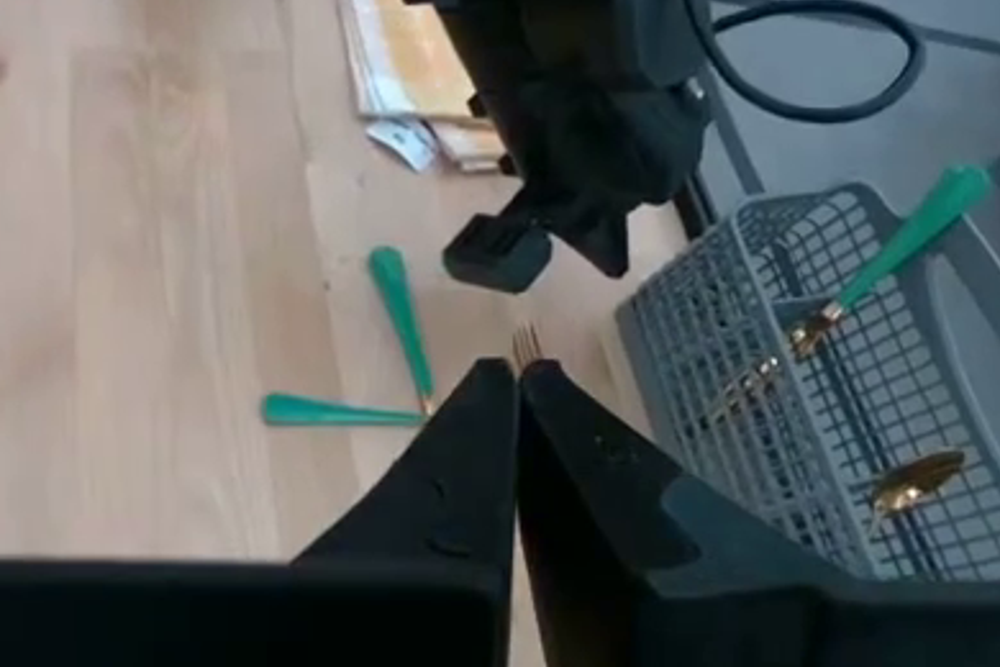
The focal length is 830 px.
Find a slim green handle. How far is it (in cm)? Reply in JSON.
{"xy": [952, 198], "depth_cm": 43.8}
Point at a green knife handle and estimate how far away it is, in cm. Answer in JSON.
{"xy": [388, 268], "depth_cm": 52.9}
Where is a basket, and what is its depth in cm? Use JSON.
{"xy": [867, 406], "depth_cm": 50.6}
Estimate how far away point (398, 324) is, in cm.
51.2
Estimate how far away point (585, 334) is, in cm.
56.7
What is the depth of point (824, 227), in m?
0.520
